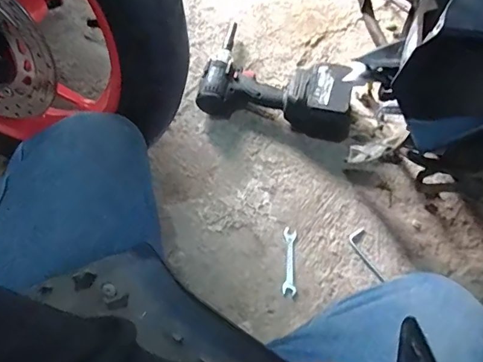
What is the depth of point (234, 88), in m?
0.740
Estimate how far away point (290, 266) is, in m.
0.681
